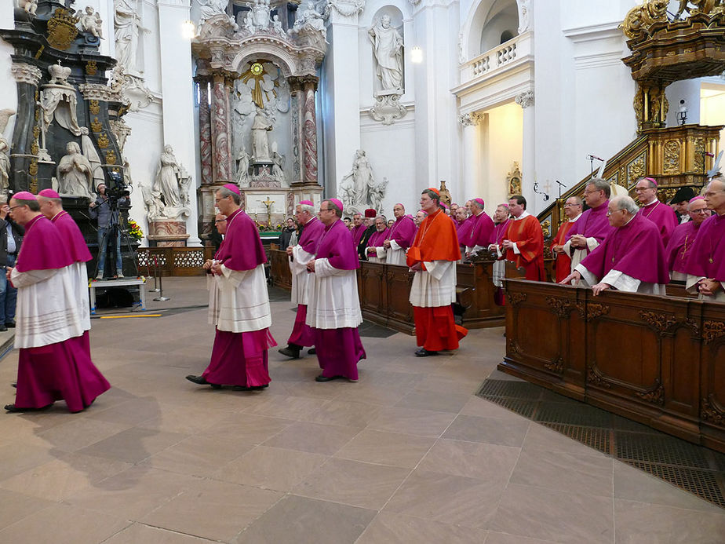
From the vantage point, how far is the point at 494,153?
19.9 m

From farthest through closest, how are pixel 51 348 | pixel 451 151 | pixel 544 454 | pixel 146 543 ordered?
1. pixel 451 151
2. pixel 51 348
3. pixel 544 454
4. pixel 146 543

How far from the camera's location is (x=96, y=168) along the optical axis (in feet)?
36.4

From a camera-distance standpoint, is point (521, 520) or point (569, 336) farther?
point (569, 336)

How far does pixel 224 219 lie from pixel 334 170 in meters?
16.2

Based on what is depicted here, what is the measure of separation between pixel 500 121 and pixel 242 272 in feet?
55.3

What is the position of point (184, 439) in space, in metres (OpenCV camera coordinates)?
(-1.30, 1.23, 4.08)

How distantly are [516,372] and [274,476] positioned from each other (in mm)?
2991

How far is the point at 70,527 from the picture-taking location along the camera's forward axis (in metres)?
2.90

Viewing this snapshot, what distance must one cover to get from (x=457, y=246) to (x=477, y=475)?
353 centimetres

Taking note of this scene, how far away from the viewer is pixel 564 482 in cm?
331

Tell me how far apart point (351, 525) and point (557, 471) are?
4.59ft

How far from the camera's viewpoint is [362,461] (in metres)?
3.65

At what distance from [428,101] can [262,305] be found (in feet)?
52.3

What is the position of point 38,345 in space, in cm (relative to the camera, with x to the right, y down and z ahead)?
(-265, 60, 456)

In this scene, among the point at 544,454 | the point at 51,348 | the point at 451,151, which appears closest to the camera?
the point at 544,454

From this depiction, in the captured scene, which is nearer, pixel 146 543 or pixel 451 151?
pixel 146 543

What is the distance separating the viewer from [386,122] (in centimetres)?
2106

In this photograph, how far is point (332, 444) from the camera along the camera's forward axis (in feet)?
13.0

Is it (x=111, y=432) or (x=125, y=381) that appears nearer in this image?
(x=111, y=432)

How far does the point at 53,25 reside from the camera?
10.5 m

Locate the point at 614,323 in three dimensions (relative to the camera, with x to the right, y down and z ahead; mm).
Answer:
(2024, 409, 4461)

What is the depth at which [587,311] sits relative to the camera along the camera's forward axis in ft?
15.4
